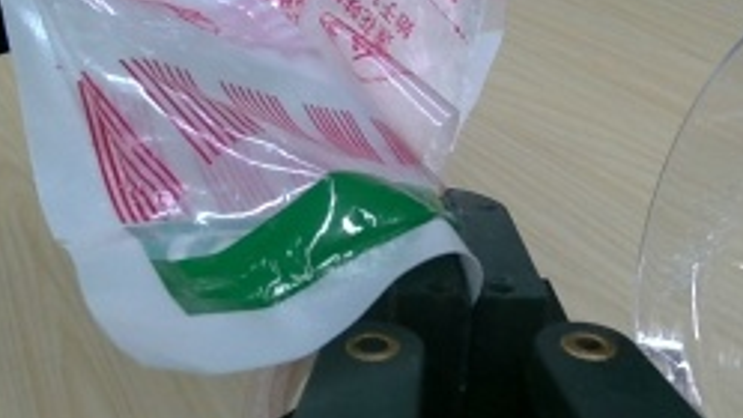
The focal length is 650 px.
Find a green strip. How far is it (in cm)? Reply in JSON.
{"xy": [356, 210], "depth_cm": 8.5}
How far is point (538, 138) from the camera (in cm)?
37.5
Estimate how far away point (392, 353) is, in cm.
7.2
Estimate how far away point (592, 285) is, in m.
0.289
